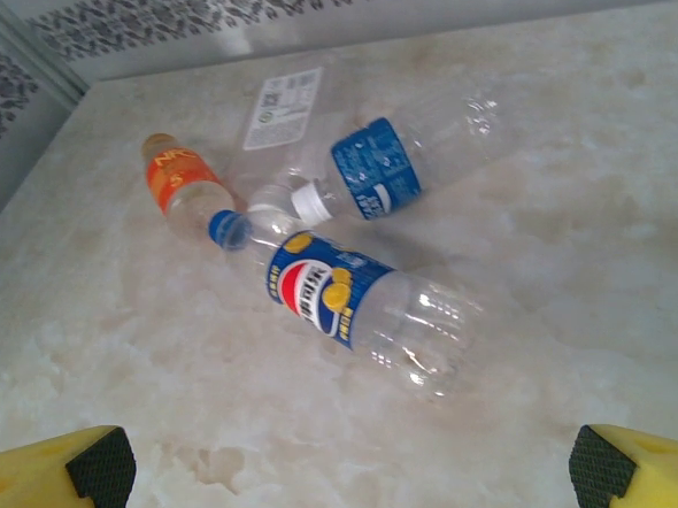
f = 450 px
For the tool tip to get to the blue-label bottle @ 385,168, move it 0.02 m to the right, 0.01 m up and 0.24 m forward.
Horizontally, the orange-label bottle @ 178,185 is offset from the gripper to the left.
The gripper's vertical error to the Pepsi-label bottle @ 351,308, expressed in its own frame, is 0.06 m down.
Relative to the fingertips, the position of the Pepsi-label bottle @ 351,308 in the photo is higher.
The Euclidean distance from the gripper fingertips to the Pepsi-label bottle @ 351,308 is 0.16 m.
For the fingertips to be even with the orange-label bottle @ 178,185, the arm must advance 0.30 m.
